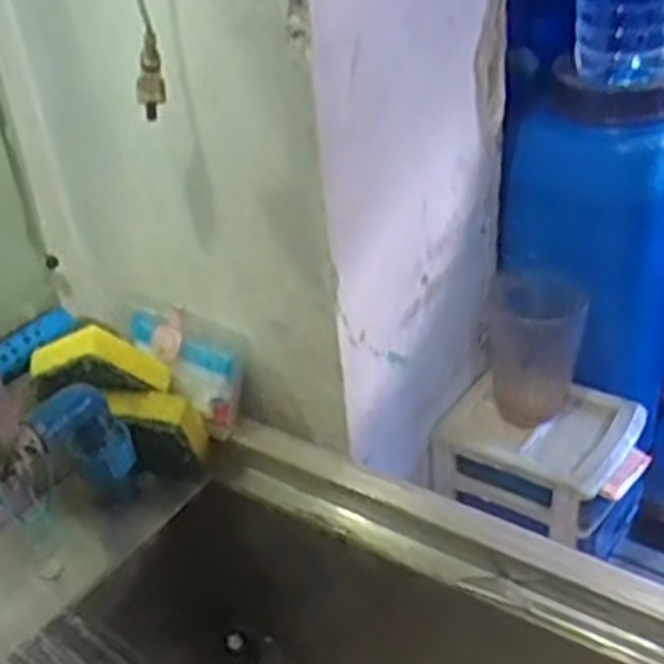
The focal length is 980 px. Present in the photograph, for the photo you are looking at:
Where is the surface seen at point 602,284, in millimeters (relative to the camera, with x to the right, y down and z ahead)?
(257, -44, 926)

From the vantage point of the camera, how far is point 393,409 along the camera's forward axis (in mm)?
848

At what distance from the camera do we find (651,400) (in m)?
1.006

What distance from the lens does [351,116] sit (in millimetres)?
674

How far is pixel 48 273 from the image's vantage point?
82.7 cm

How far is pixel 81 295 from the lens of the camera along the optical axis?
0.874 meters

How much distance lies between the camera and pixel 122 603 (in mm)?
743

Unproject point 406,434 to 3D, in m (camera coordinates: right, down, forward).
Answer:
(0.068, 0.094, 0.886)

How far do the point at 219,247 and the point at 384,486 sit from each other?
0.711 ft

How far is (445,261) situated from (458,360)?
0.354ft

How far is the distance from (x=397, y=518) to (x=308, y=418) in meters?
0.122

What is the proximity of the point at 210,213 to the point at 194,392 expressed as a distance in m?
0.147

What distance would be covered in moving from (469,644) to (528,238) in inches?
18.59

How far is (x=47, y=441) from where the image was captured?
2.234 ft

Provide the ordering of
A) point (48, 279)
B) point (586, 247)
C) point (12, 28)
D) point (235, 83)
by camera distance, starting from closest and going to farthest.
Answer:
point (235, 83) < point (12, 28) < point (48, 279) < point (586, 247)

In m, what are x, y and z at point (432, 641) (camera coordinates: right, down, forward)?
(0.117, 0.360, 1.107)

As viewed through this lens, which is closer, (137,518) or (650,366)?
(137,518)

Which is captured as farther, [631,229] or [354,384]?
[631,229]

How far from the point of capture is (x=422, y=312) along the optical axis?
834 mm

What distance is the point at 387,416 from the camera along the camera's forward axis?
84.2cm

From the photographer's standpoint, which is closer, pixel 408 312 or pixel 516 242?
pixel 408 312

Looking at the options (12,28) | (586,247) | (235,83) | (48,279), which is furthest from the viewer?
(586,247)

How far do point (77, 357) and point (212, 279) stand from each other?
0.382 ft
